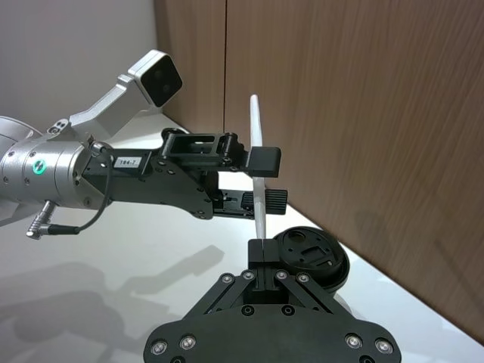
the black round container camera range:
31.0 cm
